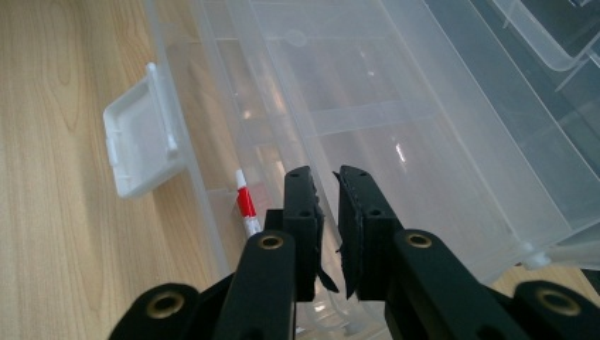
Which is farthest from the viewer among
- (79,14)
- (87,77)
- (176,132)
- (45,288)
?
(79,14)

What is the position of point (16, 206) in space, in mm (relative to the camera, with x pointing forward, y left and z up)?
(212, 196, -24)

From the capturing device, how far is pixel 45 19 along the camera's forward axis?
0.941 feet

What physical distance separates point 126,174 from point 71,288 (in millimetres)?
88

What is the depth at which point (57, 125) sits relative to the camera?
0.245 metres

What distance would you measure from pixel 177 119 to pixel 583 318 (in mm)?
175

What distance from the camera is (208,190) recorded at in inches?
10.19

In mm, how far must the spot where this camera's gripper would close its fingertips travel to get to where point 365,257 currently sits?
38

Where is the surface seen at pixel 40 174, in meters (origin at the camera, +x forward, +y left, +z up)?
(0.225, 0.191, -0.003)

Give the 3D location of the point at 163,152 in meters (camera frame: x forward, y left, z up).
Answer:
(0.176, 0.078, 0.011)

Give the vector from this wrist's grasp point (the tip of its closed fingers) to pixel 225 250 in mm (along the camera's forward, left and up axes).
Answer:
(130, 67, -54)

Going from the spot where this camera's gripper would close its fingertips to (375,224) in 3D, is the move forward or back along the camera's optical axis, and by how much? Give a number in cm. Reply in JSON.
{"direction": "back", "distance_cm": 3.5}

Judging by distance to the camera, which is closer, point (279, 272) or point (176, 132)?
point (279, 272)

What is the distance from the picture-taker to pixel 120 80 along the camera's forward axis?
282mm

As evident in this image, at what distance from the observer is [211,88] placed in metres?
0.310

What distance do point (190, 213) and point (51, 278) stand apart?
0.314 feet

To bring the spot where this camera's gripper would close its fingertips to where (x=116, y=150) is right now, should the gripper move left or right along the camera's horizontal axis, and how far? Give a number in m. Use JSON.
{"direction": "left", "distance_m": 0.125}

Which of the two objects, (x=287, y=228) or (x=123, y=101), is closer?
(x=287, y=228)

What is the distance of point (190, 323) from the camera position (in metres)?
0.054

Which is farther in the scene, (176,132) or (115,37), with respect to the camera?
(115,37)

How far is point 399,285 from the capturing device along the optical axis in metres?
0.072

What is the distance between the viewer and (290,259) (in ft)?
0.214

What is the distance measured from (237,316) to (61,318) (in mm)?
210

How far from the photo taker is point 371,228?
3.04 inches

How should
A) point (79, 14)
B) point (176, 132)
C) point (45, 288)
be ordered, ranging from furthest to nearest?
1. point (79, 14)
2. point (45, 288)
3. point (176, 132)

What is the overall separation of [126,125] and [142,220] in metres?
0.075
